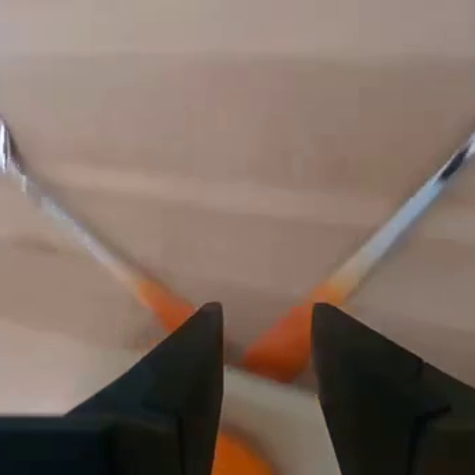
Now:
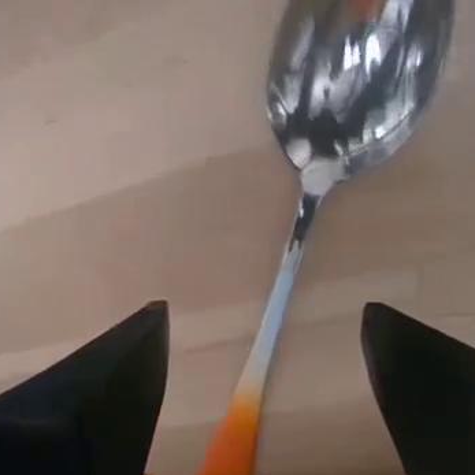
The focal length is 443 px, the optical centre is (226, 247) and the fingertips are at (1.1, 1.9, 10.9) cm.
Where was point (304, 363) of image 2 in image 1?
[407, 273]
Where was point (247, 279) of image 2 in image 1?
[390, 183]
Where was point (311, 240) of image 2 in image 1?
[460, 175]
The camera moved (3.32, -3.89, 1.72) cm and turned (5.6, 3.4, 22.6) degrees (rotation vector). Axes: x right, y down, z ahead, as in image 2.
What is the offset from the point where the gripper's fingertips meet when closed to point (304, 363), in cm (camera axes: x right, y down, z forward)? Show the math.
In image 1: (407, 273)
Lens distortion: small
With the camera's turn undone = (407, 273) rotated by (-5.6, -3.4, -22.6) degrees = (383, 249)
Disparity in y = 249 − 363 = -114 px
Pixels from centre = 249 − 247 = 2 px
Depth = (focal length × move down − pixels from centre × move ahead) ÷ disparity = (443 × (-3.89) − 2 × 1.72) ÷ (-114) = (-1723.27 − 3.44) ÷ (-114) = -1726.71 ÷ (-114) = 15.1 cm
Right of the camera = (x − centre x) × depth ÷ focal length = (304 − 226) × 15.1 ÷ 443 = 2.7 cm
Down from the camera = (y − centre y) × depth ÷ focal length = (363 − 247) × 15.1 ÷ 443 = 4.0 cm
From the fingertips = (right, down, depth) − fingertips = (2.7, 4.0, 15.1) − (1.1, 1.9, 10.9) = (1.6, 2.1, 4.2) cm
If I closed now, would that point be between the fingertips? no
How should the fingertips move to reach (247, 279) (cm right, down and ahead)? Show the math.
In image 1: (390, 183)
Lens distortion: small
With the camera's turn undone = (390, 183) rotated by (-5.6, -3.4, -22.6) degrees = (332, 175)
Disparity in y = 175 − 279 = -104 px
Pixels from centre = 175 − 247 = -72 px
Depth = (focal length × move down − pixels from centre × move ahead) ÷ disparity = (443 × (-3.89) − (-72) × 1.72) ÷ (-104) = (-1723.27 − (-123.84)) ÷ (-104) = -1599.43 ÷ (-104) = 15.4 cm
Right of the camera = (x − centre x) × depth ÷ focal length = (247 − 226) × 15.4 ÷ 443 = 0.7 cm
Down from the camera = (y − centre y) × depth ÷ focal length = (279 − 247) × 15.4 ÷ 443 = 1.1 cm
From the fingertips = (right, down, depth) − fingertips = (0.7, 1.1, 15.4) − (1.1, 1.9, 10.9) = (-0.4, -0.8, 4.5) cm
If I closed now, would that point be between the fingertips? no
